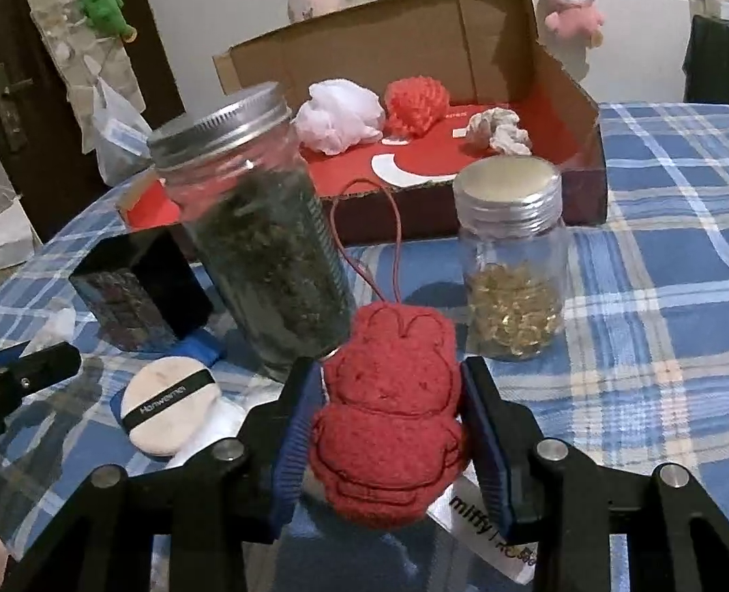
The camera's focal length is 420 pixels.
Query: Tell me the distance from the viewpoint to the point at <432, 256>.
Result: About 24.3cm.
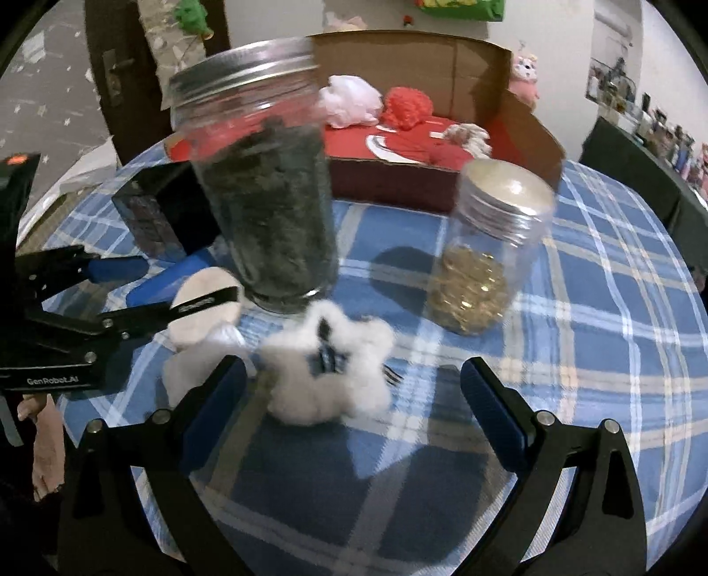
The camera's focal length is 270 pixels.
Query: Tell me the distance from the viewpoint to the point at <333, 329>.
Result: About 12.7cm.
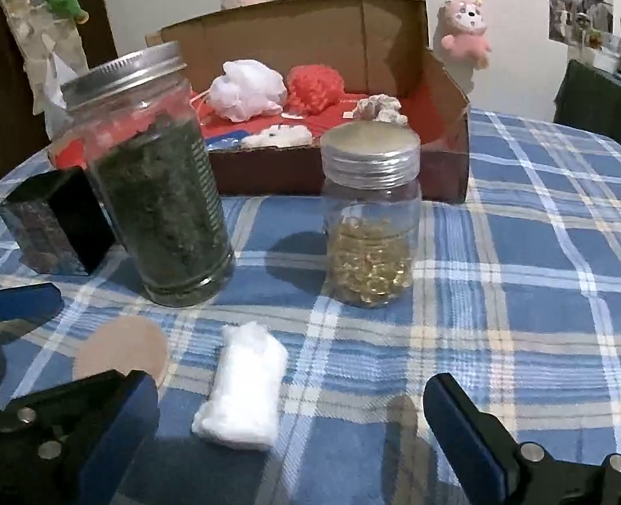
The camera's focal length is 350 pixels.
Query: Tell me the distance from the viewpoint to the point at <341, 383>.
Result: About 13.7cm.
